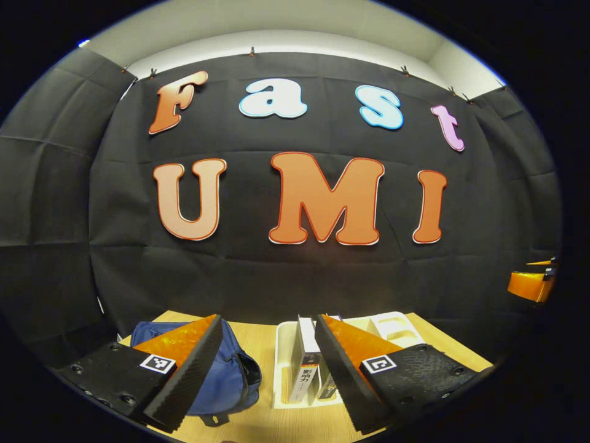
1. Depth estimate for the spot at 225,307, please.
Approx. 67.1 centimetres.
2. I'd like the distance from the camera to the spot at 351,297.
Approx. 65.0 centimetres.
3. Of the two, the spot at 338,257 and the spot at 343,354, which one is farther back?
The spot at 338,257.
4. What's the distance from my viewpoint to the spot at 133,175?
Approx. 58.8 centimetres.
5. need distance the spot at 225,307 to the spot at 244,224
Approx. 39.5 centimetres.
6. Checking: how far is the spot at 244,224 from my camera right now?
Approx. 62.6 centimetres.
